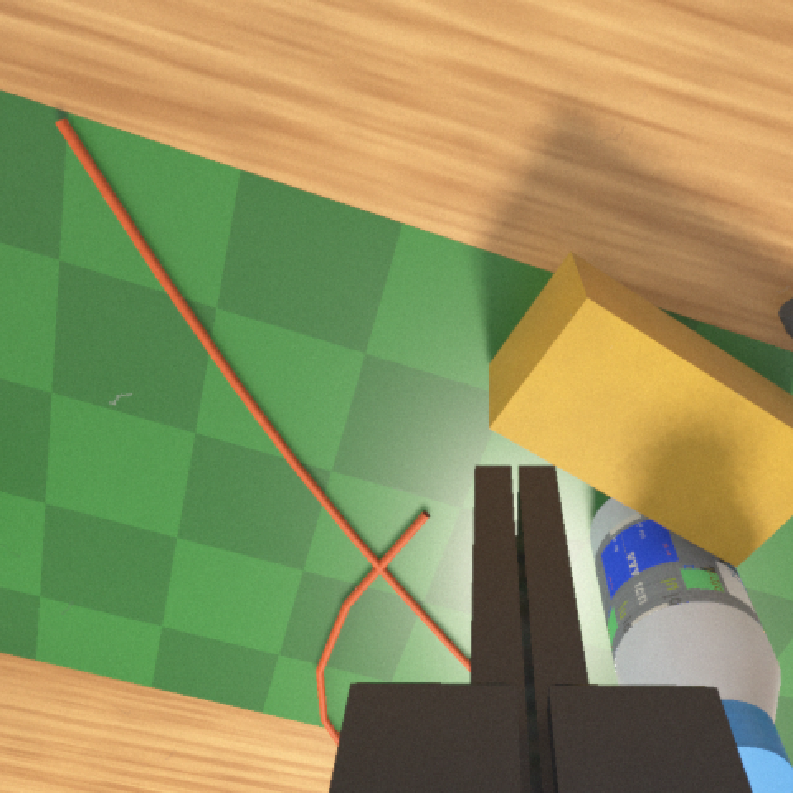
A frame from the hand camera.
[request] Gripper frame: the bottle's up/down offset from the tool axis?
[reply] down by 7.7 cm
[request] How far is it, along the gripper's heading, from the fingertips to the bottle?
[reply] 5.0 cm
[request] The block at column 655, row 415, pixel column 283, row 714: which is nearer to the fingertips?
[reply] the block at column 655, row 415
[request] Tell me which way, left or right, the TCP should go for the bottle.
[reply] right
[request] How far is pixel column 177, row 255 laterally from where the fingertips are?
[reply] left by 9.7 cm
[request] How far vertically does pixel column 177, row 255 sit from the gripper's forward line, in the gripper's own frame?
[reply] up by 0.3 cm
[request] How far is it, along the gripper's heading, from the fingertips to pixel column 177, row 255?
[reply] 11.9 cm
